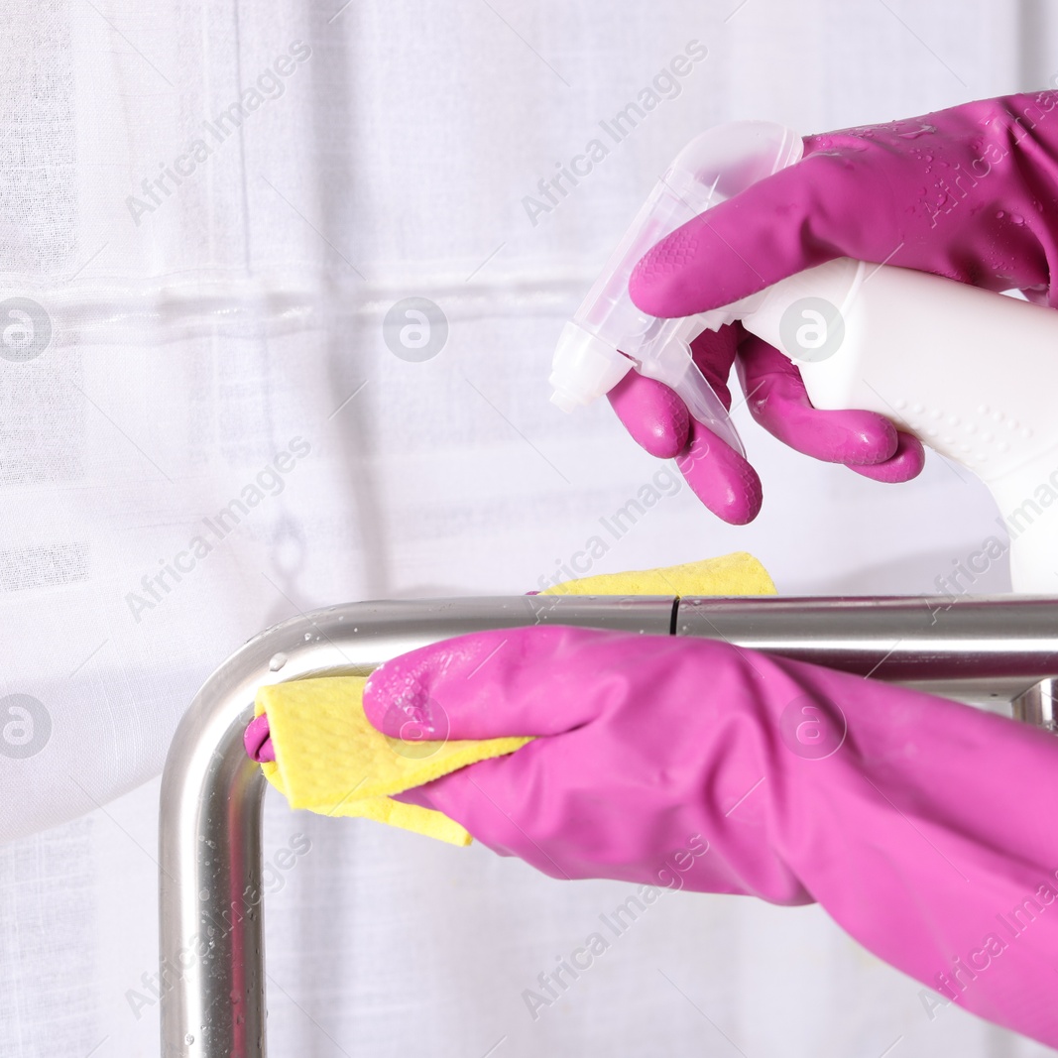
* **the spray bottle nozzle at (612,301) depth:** 18 in
